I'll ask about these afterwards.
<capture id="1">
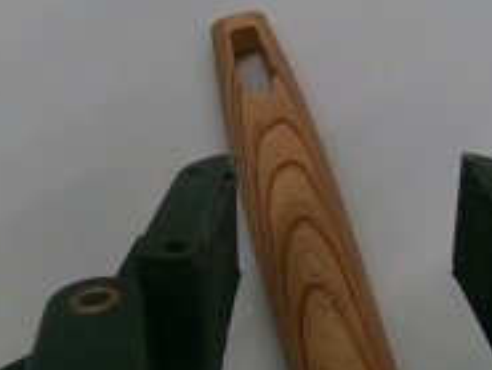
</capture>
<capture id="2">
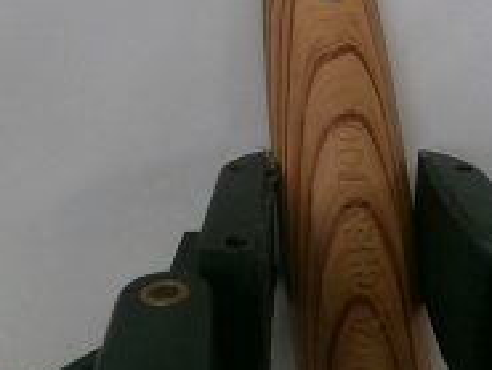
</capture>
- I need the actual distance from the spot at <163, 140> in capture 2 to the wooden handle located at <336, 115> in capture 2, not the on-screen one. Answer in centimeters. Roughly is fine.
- About 4 cm.
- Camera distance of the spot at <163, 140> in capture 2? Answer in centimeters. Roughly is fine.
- About 11 cm.
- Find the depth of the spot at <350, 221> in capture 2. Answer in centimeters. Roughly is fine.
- About 9 cm.
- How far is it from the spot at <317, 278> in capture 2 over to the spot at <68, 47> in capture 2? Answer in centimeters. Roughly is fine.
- About 7 cm.
